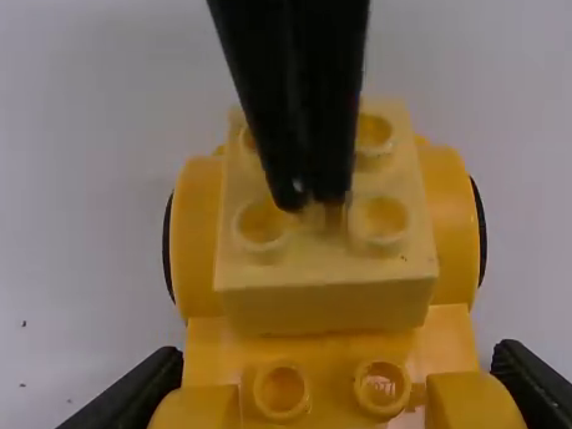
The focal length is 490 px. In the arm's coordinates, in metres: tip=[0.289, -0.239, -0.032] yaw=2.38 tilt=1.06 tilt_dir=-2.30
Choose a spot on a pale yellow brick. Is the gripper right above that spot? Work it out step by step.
Pale yellow brick: at (325, 279)
Spot straight below the gripper: (338, 372)
Gap right in the image ~ 0.001 m
Gap up in the image ~ 0.004 m
Image right, in the arm's axes = (cos(yaw), sin(yaw)) = (cos(2.38), sin(2.38)) = (-0.724, 0.690)
Image up, in the arm's axes = (-sin(yaw), cos(yaw)) = (-0.690, -0.724)
Move = gap right * image right + gap up * image up = 0.001 * (-0.724, 0.690) + 0.004 * (-0.690, -0.724) = (-0.003, -0.002) m
Target = tip + move = (0.289, -0.239) + (-0.003, -0.002) = (0.286, -0.241) m
Length of the move = sqrt((-0.003)**2 + (-0.002)**2) = 0.004 m
Lined up (within 0.02 m)? 0.004 < 0.02, so yes
